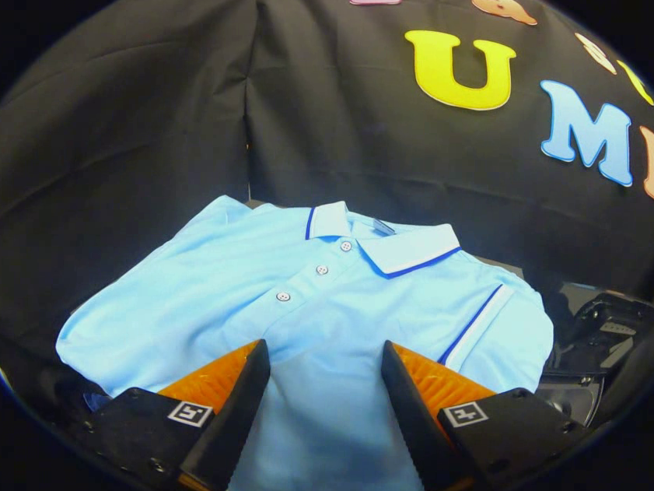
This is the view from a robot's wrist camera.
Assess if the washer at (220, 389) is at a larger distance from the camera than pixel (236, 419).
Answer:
Washer not found.
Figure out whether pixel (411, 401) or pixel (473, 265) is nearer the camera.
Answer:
pixel (411, 401)
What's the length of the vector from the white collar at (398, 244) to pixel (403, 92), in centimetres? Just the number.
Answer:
61.8
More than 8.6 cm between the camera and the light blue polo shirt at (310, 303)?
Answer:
Yes.
